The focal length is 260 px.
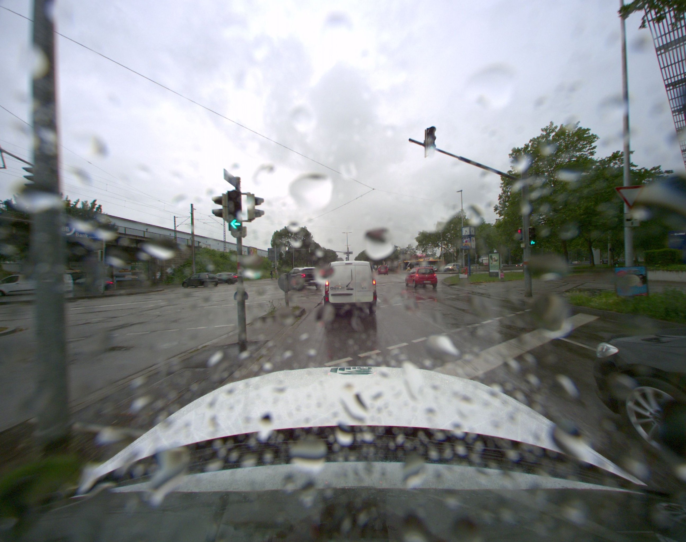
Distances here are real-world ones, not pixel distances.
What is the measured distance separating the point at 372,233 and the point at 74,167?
6.48 m

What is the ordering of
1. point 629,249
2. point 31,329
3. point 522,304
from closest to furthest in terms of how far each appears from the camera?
point 31,329, point 522,304, point 629,249

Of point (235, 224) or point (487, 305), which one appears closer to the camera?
point (235, 224)

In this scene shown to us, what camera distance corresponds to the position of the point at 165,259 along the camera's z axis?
3798cm

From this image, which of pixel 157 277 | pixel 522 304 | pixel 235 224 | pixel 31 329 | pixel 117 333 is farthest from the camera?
pixel 157 277

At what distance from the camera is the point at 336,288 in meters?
7.94

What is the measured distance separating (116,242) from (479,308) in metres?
39.7

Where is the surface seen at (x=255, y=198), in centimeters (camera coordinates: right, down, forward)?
(-201, -152, 555)

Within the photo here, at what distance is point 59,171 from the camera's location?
7.08ft

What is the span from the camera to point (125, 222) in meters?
62.1

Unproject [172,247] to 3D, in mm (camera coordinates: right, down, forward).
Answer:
(-27074, -3401, 39636)

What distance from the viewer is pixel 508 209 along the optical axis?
31554 millimetres

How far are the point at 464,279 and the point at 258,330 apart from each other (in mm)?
18908

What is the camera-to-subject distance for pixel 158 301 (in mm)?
14645

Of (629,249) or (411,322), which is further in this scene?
(629,249)

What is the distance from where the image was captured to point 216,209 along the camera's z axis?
5.32m

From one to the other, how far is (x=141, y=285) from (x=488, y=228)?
82.5 m

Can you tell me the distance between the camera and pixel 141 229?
219ft

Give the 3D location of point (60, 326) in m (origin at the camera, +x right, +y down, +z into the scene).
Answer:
(-2.37, 0.47, 2.11)

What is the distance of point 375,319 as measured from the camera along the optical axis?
7.81 metres

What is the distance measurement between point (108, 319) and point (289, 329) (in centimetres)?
771

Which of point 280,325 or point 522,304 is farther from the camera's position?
point 522,304

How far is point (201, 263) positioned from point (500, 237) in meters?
45.4
